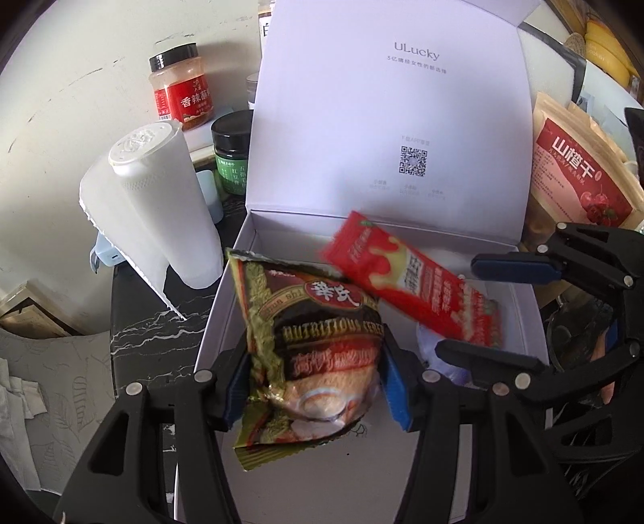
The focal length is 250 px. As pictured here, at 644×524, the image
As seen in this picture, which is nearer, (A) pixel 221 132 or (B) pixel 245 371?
(B) pixel 245 371

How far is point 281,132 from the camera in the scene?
5.75 inches

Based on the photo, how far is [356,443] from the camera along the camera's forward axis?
5.04 inches

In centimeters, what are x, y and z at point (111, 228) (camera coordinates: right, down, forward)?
(-11.3, -1.7, 9.9)

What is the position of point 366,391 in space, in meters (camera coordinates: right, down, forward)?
(0.017, 0.048, 0.080)

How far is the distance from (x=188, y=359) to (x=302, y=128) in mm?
187

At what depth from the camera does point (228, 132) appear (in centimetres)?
19.9

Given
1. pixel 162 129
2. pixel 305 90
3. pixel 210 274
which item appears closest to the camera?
pixel 162 129

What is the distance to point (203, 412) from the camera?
0.06 meters

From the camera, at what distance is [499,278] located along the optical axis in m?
0.11

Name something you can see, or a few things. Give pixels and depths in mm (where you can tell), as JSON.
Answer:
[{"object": "open white box", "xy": [226, 306], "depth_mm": 134}, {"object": "green jar", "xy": [232, 157], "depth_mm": 213}, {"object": "red-labelled spice jar", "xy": [179, 89], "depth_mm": 191}, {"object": "box lid", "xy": [382, 121], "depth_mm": 138}, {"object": "hawthorn snack pouch", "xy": [576, 169]}, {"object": "red packet", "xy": [415, 282], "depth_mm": 115}]

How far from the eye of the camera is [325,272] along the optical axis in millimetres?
106

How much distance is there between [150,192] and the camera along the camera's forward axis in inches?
4.24

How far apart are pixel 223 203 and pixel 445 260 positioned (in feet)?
0.73

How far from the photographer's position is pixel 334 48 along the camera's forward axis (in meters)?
0.12

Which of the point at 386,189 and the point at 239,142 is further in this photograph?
the point at 239,142

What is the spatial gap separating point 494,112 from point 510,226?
0.09 metres

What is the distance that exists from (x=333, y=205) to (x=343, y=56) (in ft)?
0.35
